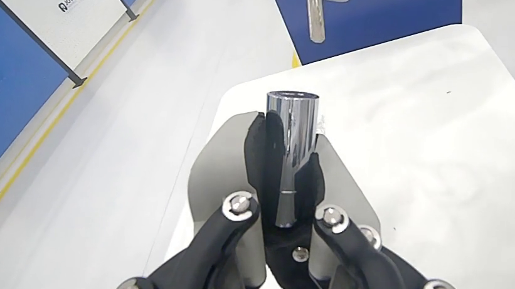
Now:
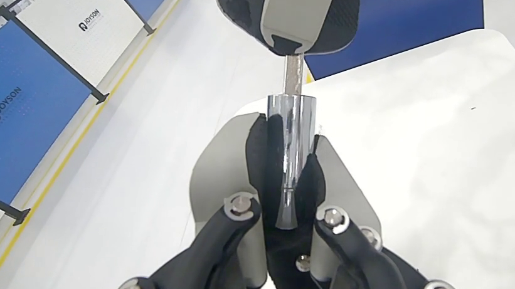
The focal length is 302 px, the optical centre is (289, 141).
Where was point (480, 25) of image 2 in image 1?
[459, 21]
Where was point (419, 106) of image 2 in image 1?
[401, 89]
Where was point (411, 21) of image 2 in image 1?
[396, 14]
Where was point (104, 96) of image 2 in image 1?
[81, 80]
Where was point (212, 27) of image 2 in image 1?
[197, 17]
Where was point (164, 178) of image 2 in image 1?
[143, 163]
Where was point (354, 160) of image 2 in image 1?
[339, 136]
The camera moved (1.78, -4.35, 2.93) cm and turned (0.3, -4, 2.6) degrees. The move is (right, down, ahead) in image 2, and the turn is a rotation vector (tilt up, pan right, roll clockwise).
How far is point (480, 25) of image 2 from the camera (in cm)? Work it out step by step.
Match in image 1: (459, 21)
Lens distortion: too large to triangulate
Depth by eye: about 63.7 cm
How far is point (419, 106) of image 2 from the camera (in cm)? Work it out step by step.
Match in image 1: (401, 89)
Lens distortion: small
With the camera's turn undone = (401, 89) rotated by (-0.3, 4, -2.6) degrees = (423, 84)
Disparity in y = 84 - 106 = -22 px
Pixels from centre = 84 - 141 = -57 px
Depth = (focal length * move down - pixels from centre * move ahead) / disparity = (302 * (-4.35) - (-57) * 2.93) / (-22) = (-1313.7 - (-167.01)) / (-22) = -1146.69 / (-22) = 52.1 cm
